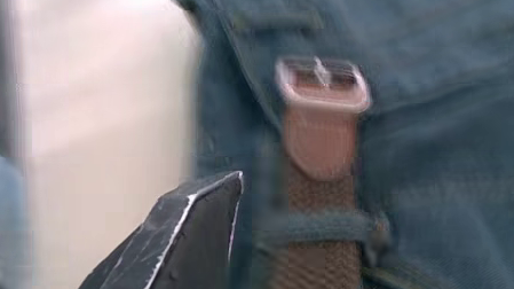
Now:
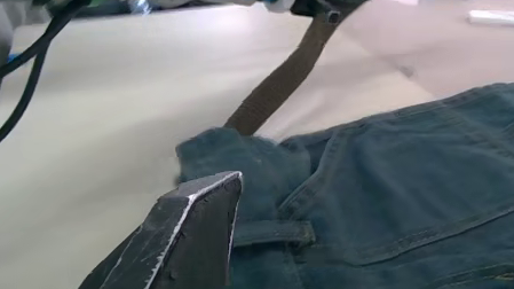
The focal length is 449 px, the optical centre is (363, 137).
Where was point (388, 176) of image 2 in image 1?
out of view
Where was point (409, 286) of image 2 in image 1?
[420, 52]
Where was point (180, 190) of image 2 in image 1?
on the gripper
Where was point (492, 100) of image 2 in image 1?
out of view
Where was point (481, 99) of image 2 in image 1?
out of view
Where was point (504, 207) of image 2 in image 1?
out of view
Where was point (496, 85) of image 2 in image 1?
out of view
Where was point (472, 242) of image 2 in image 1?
[476, 14]
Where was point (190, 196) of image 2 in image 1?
on the gripper
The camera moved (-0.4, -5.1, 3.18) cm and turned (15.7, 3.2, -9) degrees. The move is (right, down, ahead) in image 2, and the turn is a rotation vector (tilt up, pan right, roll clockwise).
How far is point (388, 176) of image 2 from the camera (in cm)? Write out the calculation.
In image 1: out of view, so can't triangulate
Depth ≈ 32.7 cm
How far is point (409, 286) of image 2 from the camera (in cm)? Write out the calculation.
In image 1: (420, 52)
Lens distortion: small
With the camera's turn undone = (420, 52) rotated by (-15.7, -3.2, 9) degrees = (397, 184)
Parallax in y = 184 - 286 = -102 px
Pixels from centre = 184 - 137 = 47 px
Depth = (focal length × move down - pixels from centre × move ahead) / parallax = (449 × (-5.1) - 47 × 3.18) / (-102) = (-2289.9 - 149.46) / (-102) = -2439.36 / (-102) = 23.9 cm
